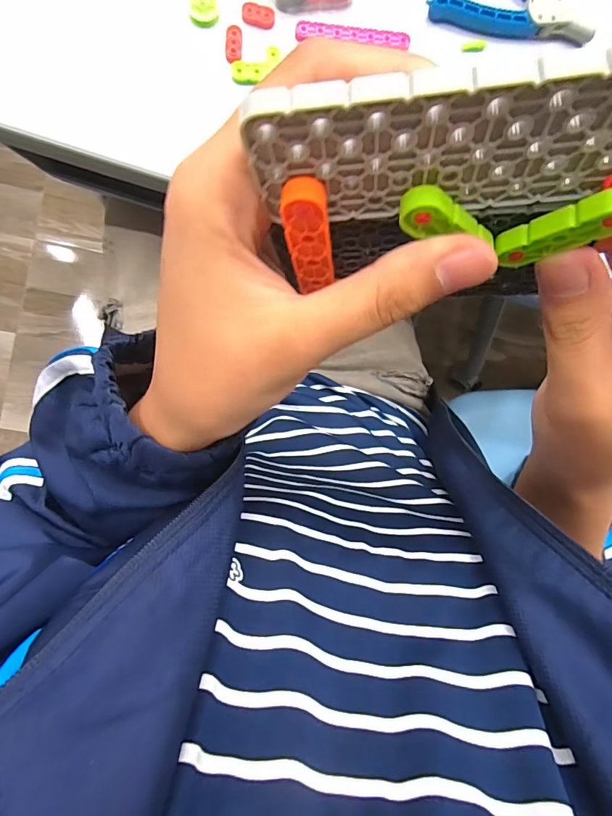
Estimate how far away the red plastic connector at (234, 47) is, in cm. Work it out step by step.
Opposite edges: (233, 25), (233, 62)
True size: about 2.8 cm
Apparent size = 62 - 25 = 37 px
Focal length: about 430 px
Distance from the camera = focal length * true size / apparent size = 430 * 2.8 / 37 = 32.5 cm
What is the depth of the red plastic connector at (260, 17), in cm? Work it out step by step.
Opposite edges: (241, 16), (275, 16)
True size: about 2.5 cm
Apparent size = 275 - 241 = 34 px
Distance from the camera = focal length * true size / apparent size = 430 * 2.5 / 34 = 31.6 cm
